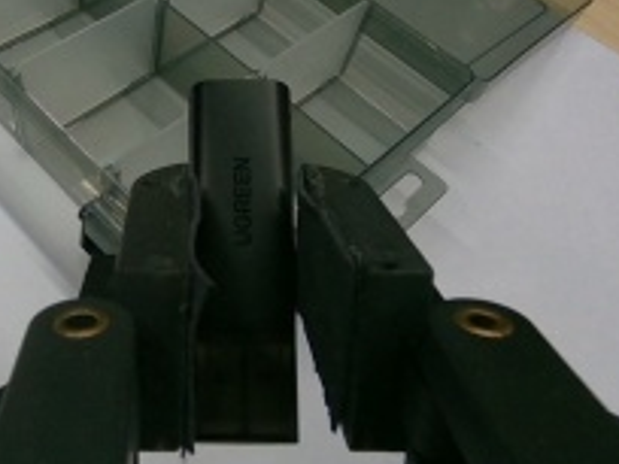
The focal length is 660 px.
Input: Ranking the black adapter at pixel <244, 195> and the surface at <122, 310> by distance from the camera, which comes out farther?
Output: It would be the black adapter at pixel <244, 195>.
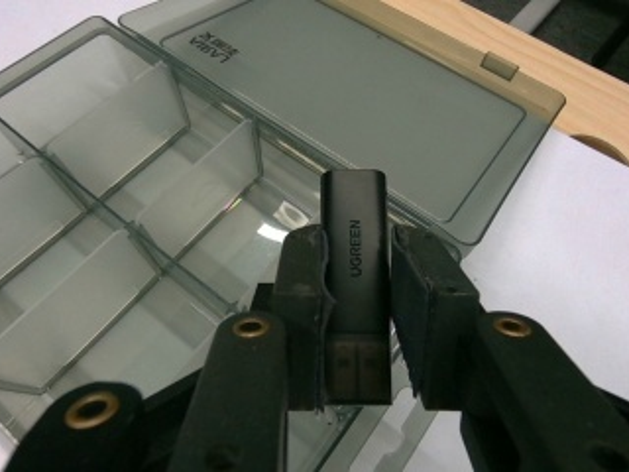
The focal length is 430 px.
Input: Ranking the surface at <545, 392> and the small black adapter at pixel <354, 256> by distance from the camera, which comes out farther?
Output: It would be the small black adapter at pixel <354, 256>.
